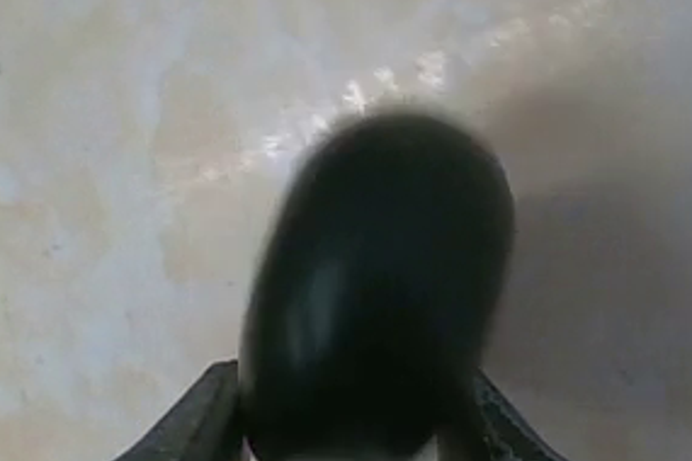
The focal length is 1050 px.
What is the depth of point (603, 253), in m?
0.146
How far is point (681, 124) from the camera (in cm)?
14.0
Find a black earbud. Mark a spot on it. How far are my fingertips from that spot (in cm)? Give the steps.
Where the fingertips would meet: at (346, 383), depth ≈ 14.9 cm
Black earbud: at (377, 289), depth ≈ 12.3 cm
Forward = object depth - fingertip depth = 12.3 - 14.9 = -2.6 cm
Right of the fingertips ≈ 0.4 cm
Down from the fingertips ≈ -1.4 cm
Distance = √(forward² + right² + down²) = √((-2.6)² + 0.4² + (-1.4)²) = 3.0 cm
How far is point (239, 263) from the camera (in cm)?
16.6
